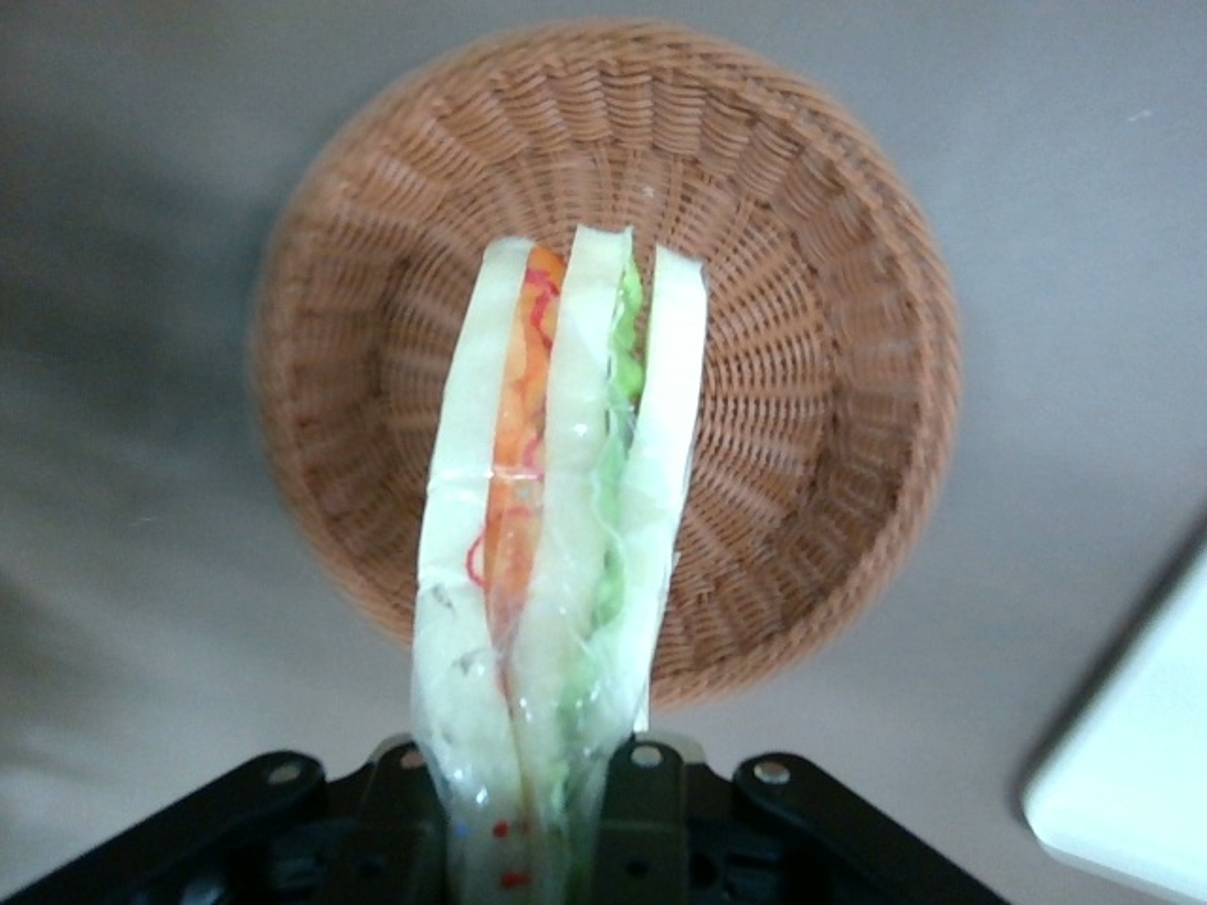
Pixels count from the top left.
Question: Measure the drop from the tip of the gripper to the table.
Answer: The tips are 21.1cm up.

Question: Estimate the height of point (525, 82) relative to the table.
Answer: Its height is 4.5cm.

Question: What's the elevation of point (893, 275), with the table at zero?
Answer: Its height is 5.1cm.

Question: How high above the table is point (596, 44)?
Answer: It's 5.5cm up.

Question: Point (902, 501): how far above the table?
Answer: It's 5.8cm up.

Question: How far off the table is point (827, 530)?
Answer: It's 3.3cm up.

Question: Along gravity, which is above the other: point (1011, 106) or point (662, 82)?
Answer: Point (662, 82) is higher.

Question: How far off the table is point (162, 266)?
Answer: It's 0.0cm up.

